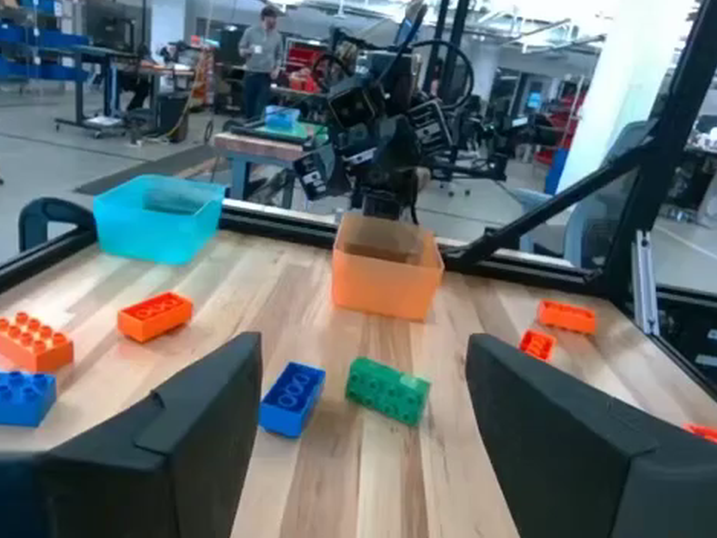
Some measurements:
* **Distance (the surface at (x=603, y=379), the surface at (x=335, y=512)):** 34.7 centimeters
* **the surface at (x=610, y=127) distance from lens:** 332.7 centimeters
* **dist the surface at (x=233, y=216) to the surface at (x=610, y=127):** 325.2 centimeters
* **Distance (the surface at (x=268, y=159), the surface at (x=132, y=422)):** 178.5 centimeters
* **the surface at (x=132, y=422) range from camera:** 6.4 centimeters
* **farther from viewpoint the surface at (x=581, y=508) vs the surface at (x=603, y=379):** The surface at (x=603, y=379)
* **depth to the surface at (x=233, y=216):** 78.4 centimeters
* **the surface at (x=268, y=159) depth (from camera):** 177.4 centimeters
